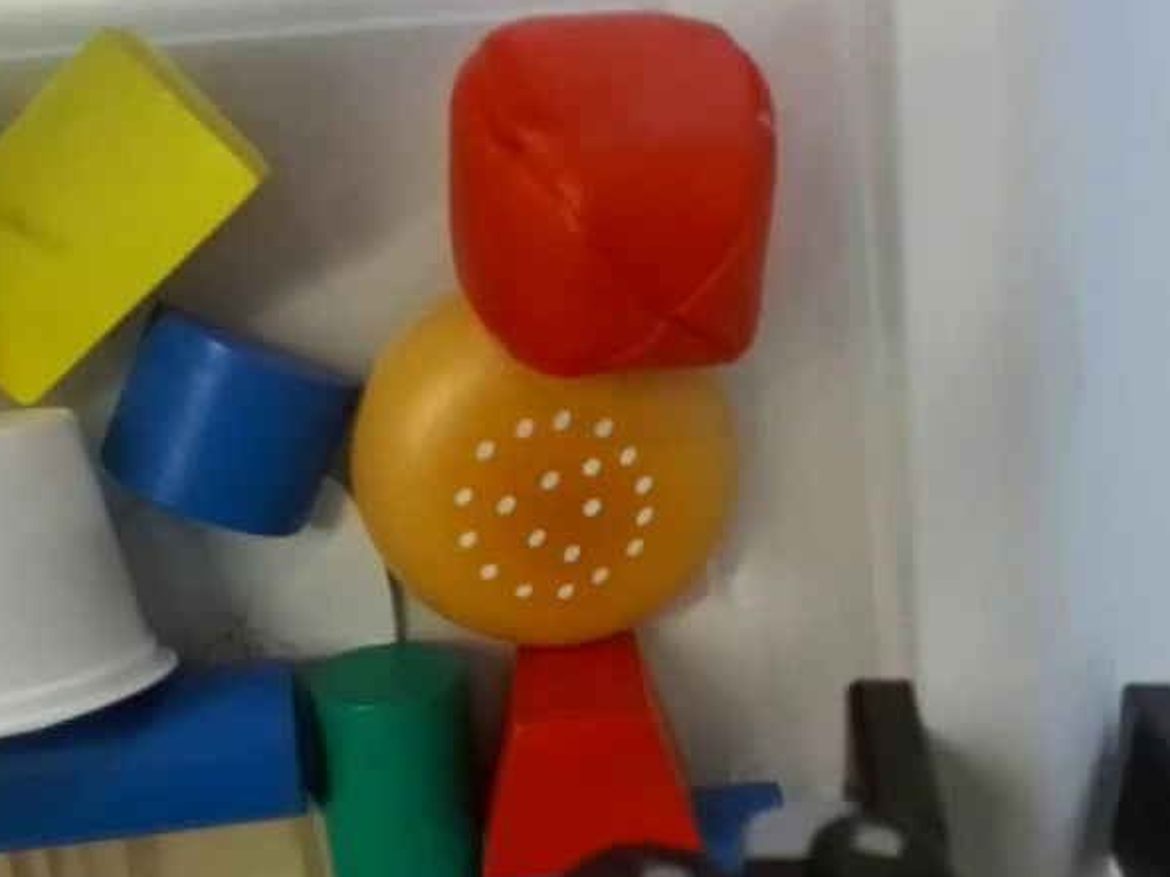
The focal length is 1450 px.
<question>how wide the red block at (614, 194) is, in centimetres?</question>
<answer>5.0 centimetres</answer>
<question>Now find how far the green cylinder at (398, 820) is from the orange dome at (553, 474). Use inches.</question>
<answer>2.8 inches</answer>
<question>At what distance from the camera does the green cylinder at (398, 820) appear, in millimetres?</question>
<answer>268 millimetres</answer>
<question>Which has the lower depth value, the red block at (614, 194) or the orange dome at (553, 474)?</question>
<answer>The red block</answer>
